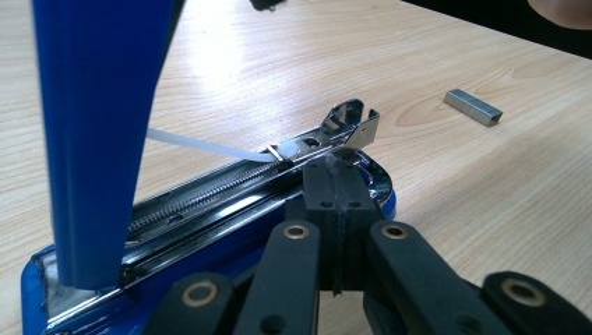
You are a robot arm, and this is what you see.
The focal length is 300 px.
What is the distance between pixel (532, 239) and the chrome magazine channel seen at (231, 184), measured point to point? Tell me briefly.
~12.9 cm
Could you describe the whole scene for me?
A blue stapler lies open on a light wood-grain table, showing its shiny metal channel and a spring inside. Black gripper fingers reach in from the bottom of the view, close to the front end of the stapler. A small strip of silver staples rests on the table off to the right.
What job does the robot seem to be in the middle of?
Apparently refilling a stapler.
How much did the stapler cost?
The photo can't show that.
